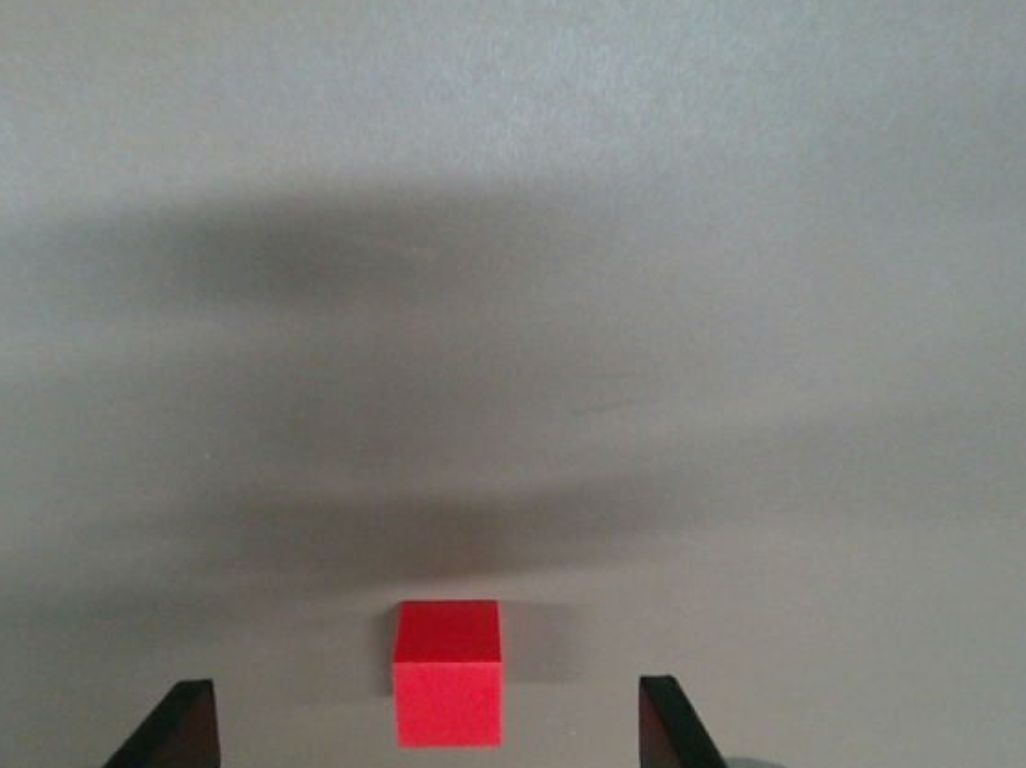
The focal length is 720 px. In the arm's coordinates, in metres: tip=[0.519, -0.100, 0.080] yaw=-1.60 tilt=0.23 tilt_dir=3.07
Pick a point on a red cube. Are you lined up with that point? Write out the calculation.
Red cube: pixel (447, 674)
Going straight down, the gripper lands at: (443, 518)
Gap right in the image ≈ 0.002 m
Gap up in the image ≈ -0.039 m
Image right, in the arm's axes = (cos(yaw), sin(yaw)) = (cos(-1.60), sin(-1.60)) = (-0.029, -1.000)
Image up, in the arm's axes = (-sin(yaw), cos(yaw)) = (1.000, -0.029)
Move = gap right × image right + gap up × image up = 0.002 × (-0.029, -1.000) + (-0.039) × (1.000, -0.029) = (-0.039, -0.001) m
Target = tip + move = (0.519, -0.100) + (-0.039, -0.001) = (0.480, -0.101) m
Length of the move = √((-0.039)² + (-0.001)²) = 0.039 m
Lined up (within 0.02 m)? 0.039 ≥ 0.02, so no
